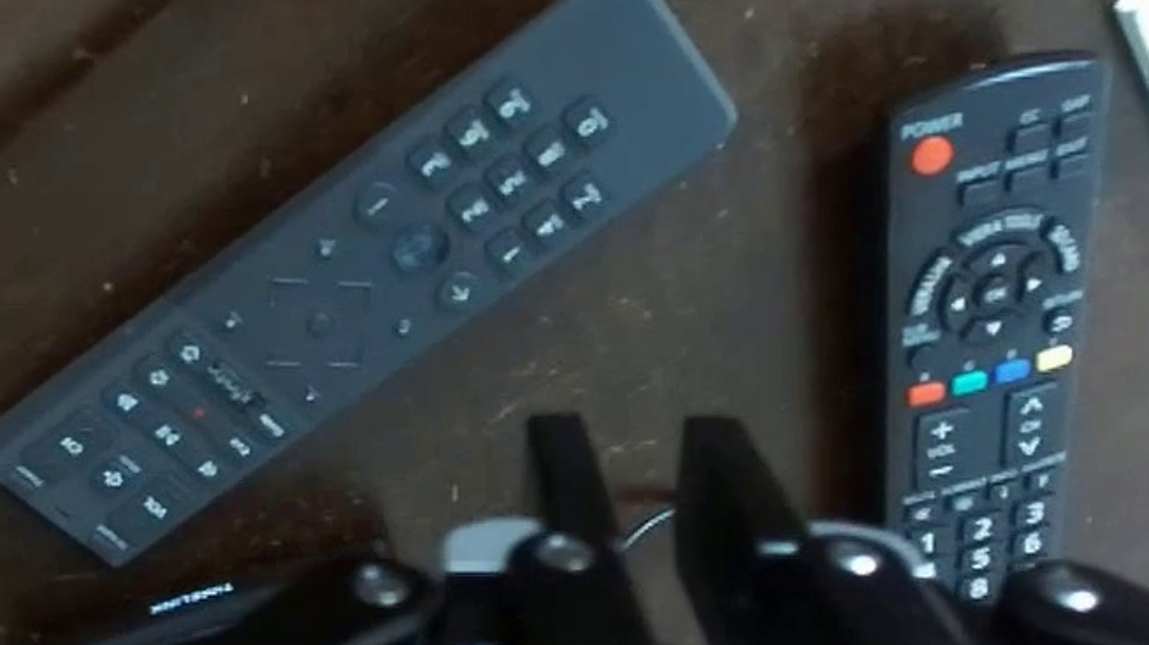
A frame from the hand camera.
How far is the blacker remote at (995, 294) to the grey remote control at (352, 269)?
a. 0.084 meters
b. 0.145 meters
b
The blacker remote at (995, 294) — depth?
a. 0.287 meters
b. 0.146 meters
a
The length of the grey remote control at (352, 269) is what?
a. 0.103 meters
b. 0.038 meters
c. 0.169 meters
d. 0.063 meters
c
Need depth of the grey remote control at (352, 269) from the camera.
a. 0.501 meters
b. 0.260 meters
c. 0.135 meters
b
